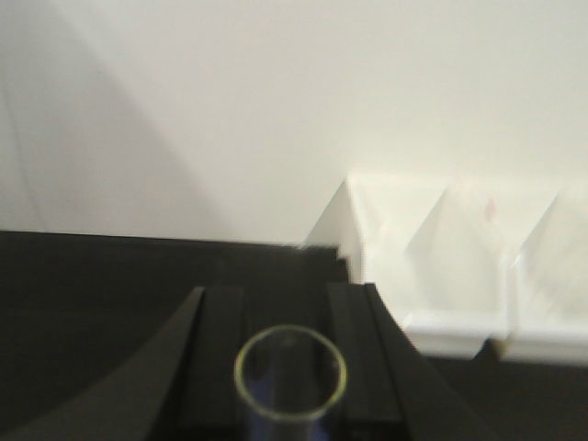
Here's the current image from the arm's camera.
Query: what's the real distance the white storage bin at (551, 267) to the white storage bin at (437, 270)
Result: 156 millimetres
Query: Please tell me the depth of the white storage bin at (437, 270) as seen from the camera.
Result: 630 millimetres
